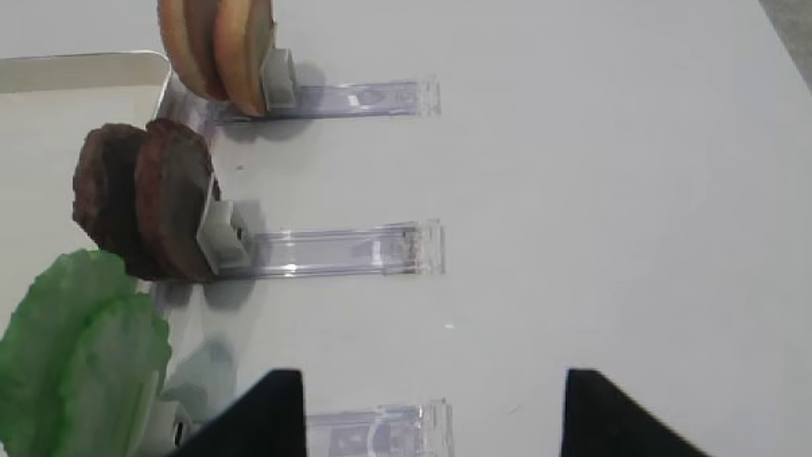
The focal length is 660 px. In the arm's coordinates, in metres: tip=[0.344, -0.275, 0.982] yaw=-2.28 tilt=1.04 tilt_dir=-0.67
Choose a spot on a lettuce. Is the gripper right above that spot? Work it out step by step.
Lettuce: pixel (82, 378)
Going straight down, the gripper lands: below the picture
Offset right in the picture ~ -0.139 m
Offset up in the picture ~ 0.068 m
Picture right, in the arm's axes = (cos(yaw), sin(yaw)) = (cos(-2.28), sin(-2.28)) = (-0.651, -0.759)
Picture up, in the arm's axes = (-sin(yaw), cos(yaw)) = (0.759, -0.651)
Move = offset right * picture right + offset up * picture up = -0.139 * (-0.651, -0.759) + 0.068 * (0.759, -0.651) = (0.142, 0.061) m
New position = tip + move = (0.344, -0.275) + (0.142, 0.061) = (0.486, -0.214) m
Distance to move = sqrt(0.142**2 + 0.061**2) = 0.155 m
Lined up (within 0.02 m)? 0.155 >= 0.02, so no
